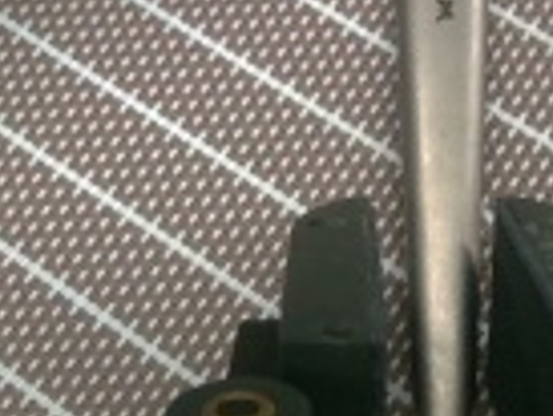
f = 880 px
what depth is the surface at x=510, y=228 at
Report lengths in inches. 3.3
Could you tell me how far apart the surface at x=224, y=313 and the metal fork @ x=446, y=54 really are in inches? 1.7
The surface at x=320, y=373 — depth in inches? 2.5
